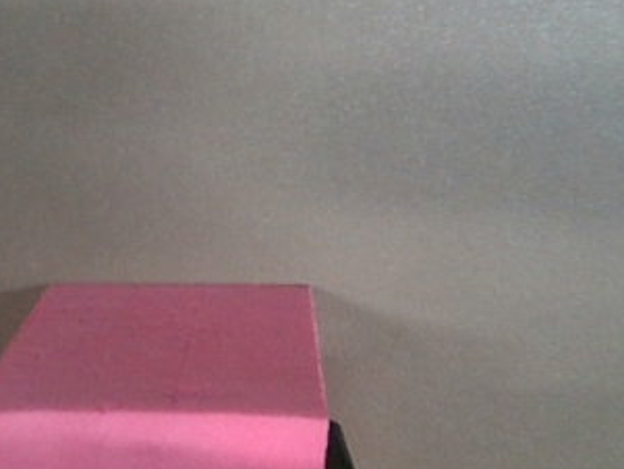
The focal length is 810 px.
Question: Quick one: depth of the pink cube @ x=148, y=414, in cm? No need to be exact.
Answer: Roughly 12 centimeters.

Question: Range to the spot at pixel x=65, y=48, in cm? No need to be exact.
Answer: Roughly 16 centimeters.

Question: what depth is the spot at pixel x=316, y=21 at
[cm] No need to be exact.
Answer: Roughly 17 centimeters.

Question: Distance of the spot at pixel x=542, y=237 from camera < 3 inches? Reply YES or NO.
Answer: NO.

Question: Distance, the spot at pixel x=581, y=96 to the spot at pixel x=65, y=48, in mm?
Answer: Roughly 110 millimeters.

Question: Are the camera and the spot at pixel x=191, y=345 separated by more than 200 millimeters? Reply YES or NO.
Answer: NO.

